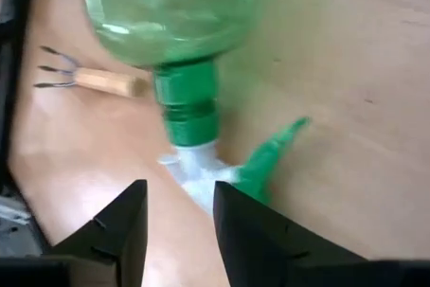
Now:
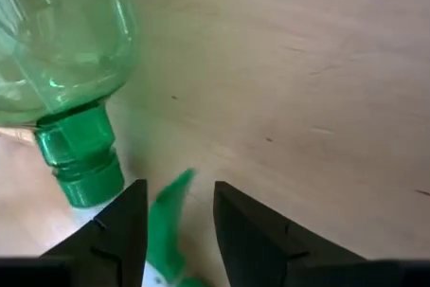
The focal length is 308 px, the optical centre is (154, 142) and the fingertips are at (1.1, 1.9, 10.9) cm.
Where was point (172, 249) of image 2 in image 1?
[260, 189]
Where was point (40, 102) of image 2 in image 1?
[167, 48]
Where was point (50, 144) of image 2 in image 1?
[169, 86]
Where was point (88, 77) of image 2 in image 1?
[209, 32]
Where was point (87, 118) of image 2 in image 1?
[199, 70]
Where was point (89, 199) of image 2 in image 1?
[190, 140]
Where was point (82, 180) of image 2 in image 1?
[187, 122]
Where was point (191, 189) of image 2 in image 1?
[297, 137]
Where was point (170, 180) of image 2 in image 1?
[268, 133]
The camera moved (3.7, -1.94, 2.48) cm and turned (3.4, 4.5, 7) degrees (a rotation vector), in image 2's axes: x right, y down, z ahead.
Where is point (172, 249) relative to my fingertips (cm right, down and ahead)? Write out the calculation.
In image 1: (260, 189)
Lens distortion: small
Corrected for the turn = (260, 189) rotated by (-3.4, -4.5, -7) degrees = (240, 195)
Shift in x = 240 - 172 = 68 px
Pixels from centre = 240 - 154 = 86 px
Depth = (focal length · move right - pixels from centre · move ahead) / shift = (308 · 3.7 - 86 · 2.48) / 68 = (1139.6 - 213.28) / 68 = 926.32 / 68 = 13.6 cm
Right of the camera = (x - centre x) · depth / focal length = (172 - 154) · 13.6 / 308 = 0.8 cm
Down from the camera = (y - centre y) · depth / focal length = (249 - 142) · 13.6 / 308 = 4.7 cm
Offset = (right, down, depth) - fingertips = (0.8, 4.7, 13.6) - (1.1, 1.9, 10.9) = (-0.3, 2.8, 2.7) cm
Would closing now pinch that exact spot? no
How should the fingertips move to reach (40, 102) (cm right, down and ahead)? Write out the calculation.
In image 1: (167, 48)
Lens distortion: small
Corrected for the turn = (167, 48) rotated by (-3.4, -4.5, -7) degrees = (133, 68)
Shift in x = 133 - 40 = 93 px
Pixels from centre = 133 - 154 = -21 px
Depth = (focal length · move right - pixels from centre · move ahead) / shift = (308 · 3.7 - (-21) · 2.48) / 93 = (1139.6 - (-52.08)) / 93 = 1191.68 / 93 = 12.8 cm
Right of the camera = (x - centre x) · depth / focal length = (40 - 154) · 12.8 / 308 = -4.7 cm
Down from the camera = (y - centre y) · depth / focal length = (102 - 142) · 12.8 / 308 = -1.7 cm
Offset = (right, down, depth) - fingertips = (-4.7, -1.7, 12.8) - (1.1, 1.9, 10.9) = (-5.8, -3.6, 1.9) cm
Would closing now pinch that exact spot? no
